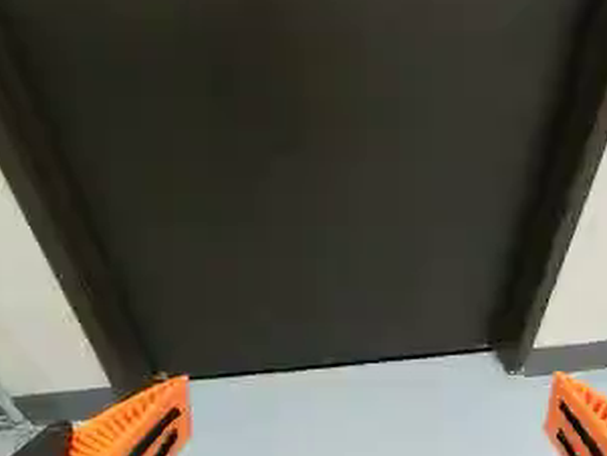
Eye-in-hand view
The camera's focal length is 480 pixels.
From the lens, the point at (x=63, y=166) is about 0.866 meters away.
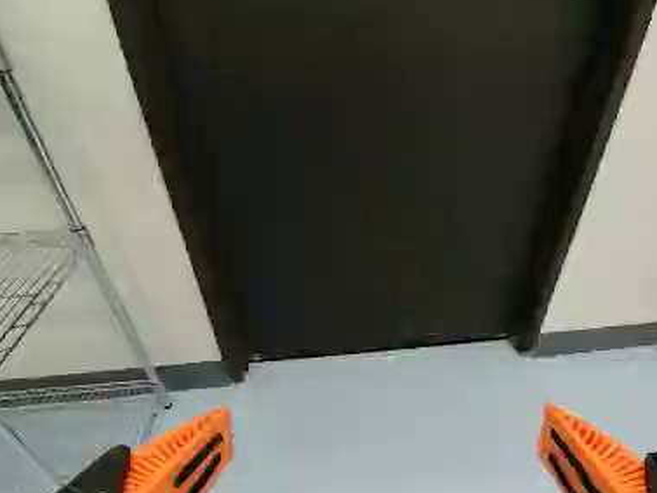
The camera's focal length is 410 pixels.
From the lens, the point at (x=308, y=420) is about 1.087 meters away.
